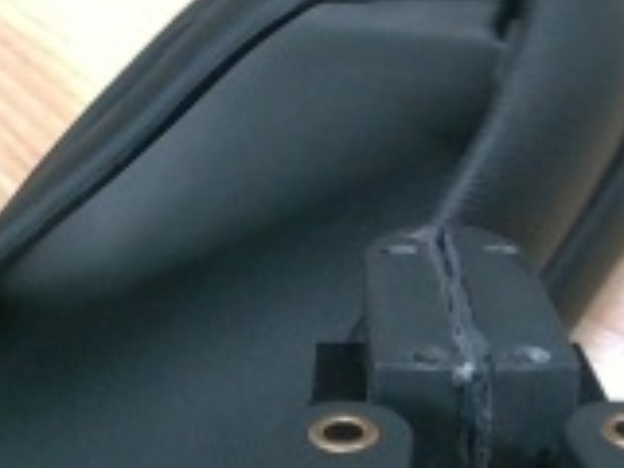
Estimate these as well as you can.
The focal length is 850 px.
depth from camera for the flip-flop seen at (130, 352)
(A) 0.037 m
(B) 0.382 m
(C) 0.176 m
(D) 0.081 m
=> C
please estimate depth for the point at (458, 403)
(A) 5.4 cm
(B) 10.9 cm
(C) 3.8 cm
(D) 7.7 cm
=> D
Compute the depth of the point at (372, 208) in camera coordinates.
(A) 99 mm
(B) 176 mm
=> B
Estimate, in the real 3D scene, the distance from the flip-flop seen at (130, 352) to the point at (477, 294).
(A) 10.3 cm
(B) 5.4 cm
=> A
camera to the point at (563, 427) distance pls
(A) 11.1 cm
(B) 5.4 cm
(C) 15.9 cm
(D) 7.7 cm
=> D
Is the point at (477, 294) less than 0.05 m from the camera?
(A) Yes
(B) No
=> B
